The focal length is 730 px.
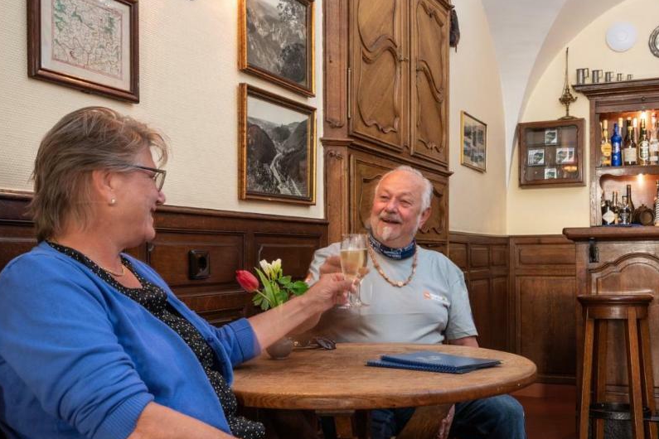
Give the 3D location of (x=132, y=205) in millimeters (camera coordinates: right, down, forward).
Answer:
(-367, -24, 1407)

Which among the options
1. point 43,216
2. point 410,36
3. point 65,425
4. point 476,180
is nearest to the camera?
point 65,425

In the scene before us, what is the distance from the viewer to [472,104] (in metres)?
5.47

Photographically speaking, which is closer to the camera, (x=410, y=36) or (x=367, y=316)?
(x=367, y=316)

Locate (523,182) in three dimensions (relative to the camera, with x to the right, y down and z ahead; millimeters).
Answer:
(1741, -331, 6455)

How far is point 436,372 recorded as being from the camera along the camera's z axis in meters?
1.65

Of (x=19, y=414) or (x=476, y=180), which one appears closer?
(x=19, y=414)

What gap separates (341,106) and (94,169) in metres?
2.02

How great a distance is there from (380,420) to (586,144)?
474 cm

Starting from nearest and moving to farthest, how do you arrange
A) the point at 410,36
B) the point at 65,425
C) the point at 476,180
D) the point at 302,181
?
the point at 65,425
the point at 302,181
the point at 410,36
the point at 476,180

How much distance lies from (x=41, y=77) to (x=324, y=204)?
63.1 inches

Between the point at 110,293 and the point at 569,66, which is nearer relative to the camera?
the point at 110,293

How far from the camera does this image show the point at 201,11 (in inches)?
98.4

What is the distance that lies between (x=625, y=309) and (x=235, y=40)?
85.1 inches

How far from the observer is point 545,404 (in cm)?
532

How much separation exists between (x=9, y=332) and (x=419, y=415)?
37.5 inches

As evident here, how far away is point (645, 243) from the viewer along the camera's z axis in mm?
3715

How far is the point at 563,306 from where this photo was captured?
5.88 meters

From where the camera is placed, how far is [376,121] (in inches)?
143

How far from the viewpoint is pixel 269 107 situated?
2.87 m

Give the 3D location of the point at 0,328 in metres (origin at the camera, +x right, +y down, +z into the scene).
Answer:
(-0.51, 0.17, 1.18)

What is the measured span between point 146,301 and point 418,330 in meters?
1.19

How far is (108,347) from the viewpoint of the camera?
1150 mm
